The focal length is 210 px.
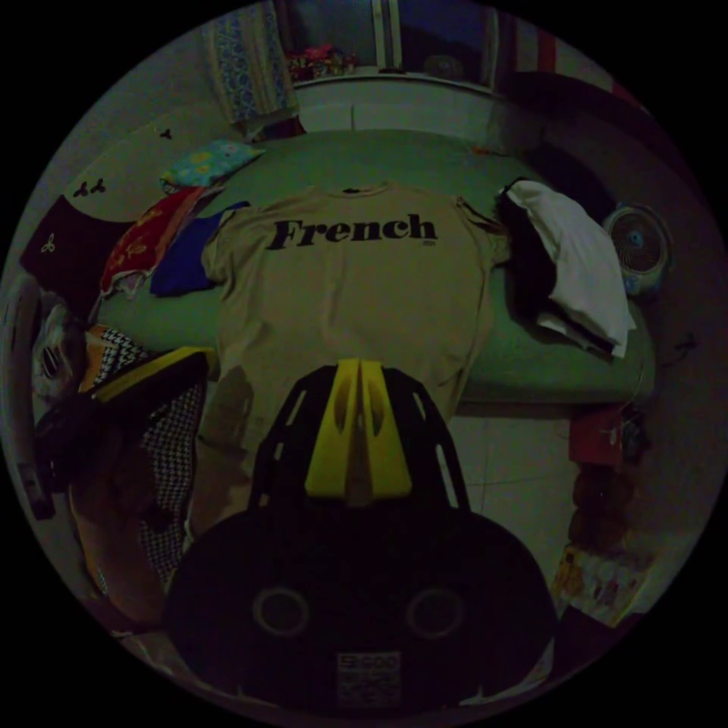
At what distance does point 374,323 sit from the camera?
0.385m

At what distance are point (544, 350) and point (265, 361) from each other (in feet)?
1.836

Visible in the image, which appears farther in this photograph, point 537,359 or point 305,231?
point 305,231

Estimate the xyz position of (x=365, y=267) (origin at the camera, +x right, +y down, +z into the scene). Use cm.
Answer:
(0.3, -22.1, 42.7)

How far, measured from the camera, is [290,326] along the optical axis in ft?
1.314

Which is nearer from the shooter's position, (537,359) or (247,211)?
(537,359)

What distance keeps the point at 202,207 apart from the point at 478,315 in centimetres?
129.5

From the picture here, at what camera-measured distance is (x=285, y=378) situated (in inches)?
13.96

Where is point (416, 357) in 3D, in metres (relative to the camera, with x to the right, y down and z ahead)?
(0.090, -0.023, 0.363)

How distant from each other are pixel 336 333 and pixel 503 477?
3.041 feet

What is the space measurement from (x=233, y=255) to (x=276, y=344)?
33.1 cm

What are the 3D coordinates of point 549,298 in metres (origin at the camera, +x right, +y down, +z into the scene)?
(0.315, -0.123, 0.271)

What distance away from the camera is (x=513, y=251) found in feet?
1.191

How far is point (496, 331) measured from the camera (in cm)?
36.6

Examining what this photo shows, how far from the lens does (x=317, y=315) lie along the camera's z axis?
15.79 inches

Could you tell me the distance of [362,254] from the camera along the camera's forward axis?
1.447 ft

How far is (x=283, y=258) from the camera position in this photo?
46.3cm

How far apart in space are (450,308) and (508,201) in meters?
0.367

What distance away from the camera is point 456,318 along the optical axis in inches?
14.55

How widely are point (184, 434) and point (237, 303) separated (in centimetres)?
80.4
